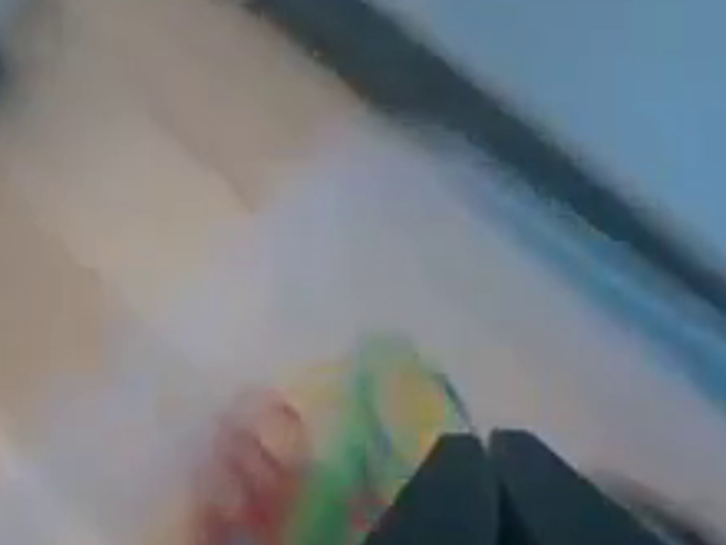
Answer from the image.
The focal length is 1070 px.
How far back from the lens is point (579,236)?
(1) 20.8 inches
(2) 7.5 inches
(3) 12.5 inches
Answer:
(3)
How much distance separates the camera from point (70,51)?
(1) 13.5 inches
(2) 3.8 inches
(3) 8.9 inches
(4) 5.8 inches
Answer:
(1)
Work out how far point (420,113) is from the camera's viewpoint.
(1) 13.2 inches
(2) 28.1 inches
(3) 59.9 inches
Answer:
(1)
